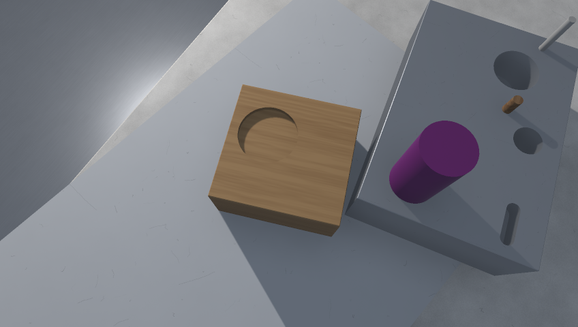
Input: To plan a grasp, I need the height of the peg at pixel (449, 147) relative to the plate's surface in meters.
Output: Around 0.067 m
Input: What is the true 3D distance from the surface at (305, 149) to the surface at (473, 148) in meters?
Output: Around 0.124 m
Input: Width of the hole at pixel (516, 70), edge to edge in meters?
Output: Around 0.038 m
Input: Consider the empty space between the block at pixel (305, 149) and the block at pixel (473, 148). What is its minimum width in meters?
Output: Around 0.008 m
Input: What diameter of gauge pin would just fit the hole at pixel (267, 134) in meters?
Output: Around 0.049 m
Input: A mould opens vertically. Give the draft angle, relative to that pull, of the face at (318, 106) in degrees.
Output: Around 90°
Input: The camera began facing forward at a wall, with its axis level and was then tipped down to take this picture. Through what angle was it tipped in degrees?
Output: Around 71°
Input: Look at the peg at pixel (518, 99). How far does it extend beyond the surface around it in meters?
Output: Around 0.016 m
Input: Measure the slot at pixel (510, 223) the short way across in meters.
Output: Around 0.010 m
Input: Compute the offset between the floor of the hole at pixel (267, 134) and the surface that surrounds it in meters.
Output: Around 0.004 m
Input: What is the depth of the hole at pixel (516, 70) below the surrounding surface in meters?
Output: Around 0.037 m
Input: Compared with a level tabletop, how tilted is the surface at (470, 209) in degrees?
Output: Around 0°
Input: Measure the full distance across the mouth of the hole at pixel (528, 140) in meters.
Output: Around 0.023 m
